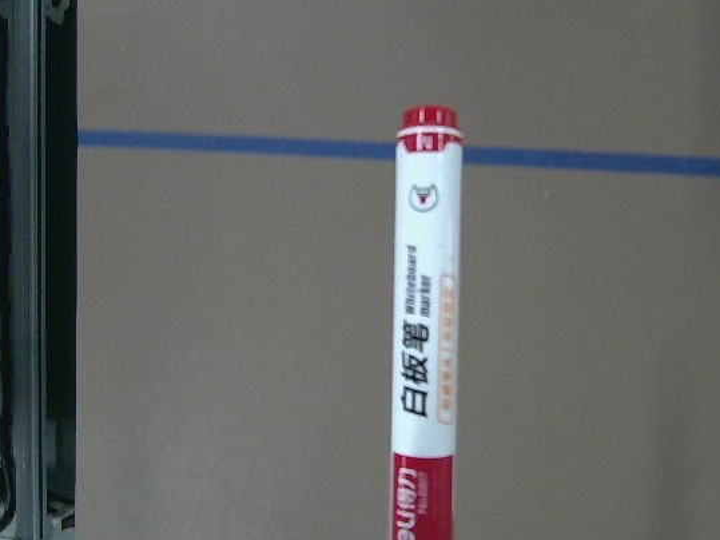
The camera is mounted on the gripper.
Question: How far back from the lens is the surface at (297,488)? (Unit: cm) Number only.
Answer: 37.2

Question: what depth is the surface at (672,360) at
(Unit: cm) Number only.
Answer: 32.5

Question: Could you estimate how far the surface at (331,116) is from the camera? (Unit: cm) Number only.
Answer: 34.6

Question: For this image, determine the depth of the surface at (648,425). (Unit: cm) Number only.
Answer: 33.0

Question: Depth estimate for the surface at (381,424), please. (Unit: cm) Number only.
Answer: 35.8

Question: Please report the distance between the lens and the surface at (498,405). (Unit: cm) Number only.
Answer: 34.5

